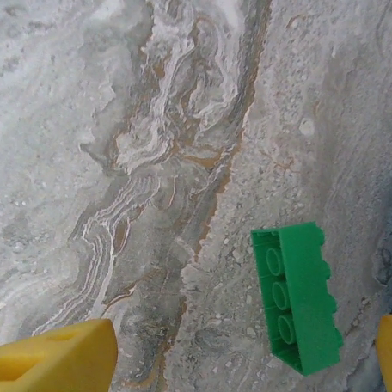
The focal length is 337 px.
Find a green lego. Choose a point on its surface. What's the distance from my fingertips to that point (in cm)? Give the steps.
Where the fingertips would meet: at (247, 334), depth ≈ 9.3 cm
Green lego: at (297, 297), depth ≈ 14.3 cm
Ahead = object depth - fingertip depth = 14.3 - 9.3 = 5.0 cm
Right of the fingertips ≈ 2.2 cm
Down from the fingertips ≈ 0.3 cm
Straight-line distance = √(ahead² + right² + down²) = √(5.0² + 2.2² + 0.3²) = 5.5 cm
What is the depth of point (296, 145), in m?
0.186
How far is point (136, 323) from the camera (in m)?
0.148
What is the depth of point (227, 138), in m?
0.172
